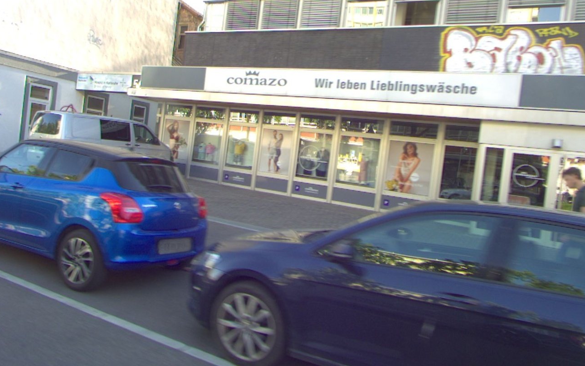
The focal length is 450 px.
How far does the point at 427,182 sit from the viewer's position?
13156 mm

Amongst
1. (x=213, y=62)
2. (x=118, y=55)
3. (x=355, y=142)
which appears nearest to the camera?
(x=355, y=142)

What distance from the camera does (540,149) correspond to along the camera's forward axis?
10716 mm

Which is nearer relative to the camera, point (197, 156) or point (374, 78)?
point (374, 78)

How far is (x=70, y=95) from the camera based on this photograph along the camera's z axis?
19524 mm

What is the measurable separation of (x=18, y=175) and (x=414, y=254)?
4.55 m

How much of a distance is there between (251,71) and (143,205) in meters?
10.1

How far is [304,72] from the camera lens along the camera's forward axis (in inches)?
523

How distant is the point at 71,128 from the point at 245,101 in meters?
5.10

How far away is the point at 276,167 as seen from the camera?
15.3 meters

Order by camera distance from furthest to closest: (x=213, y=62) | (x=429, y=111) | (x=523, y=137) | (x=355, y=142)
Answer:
(x=213, y=62) > (x=355, y=142) > (x=429, y=111) > (x=523, y=137)

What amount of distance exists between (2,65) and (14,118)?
6.69ft

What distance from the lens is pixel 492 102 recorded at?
439 inches

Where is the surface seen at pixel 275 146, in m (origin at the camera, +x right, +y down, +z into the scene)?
(-0.58, -1.19, 15.27)

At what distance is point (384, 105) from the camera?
475 inches

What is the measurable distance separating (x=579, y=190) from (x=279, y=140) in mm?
9990

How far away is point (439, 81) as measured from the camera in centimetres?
1167

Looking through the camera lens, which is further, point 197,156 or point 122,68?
point 122,68

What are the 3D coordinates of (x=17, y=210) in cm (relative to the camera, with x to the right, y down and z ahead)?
(-313, 30, 493)

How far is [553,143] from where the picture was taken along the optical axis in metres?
10.6

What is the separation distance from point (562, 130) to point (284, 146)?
7.88 metres

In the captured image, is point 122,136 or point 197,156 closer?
point 122,136

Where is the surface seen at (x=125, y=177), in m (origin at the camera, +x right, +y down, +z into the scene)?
(-1.80, -0.06, 4.73)
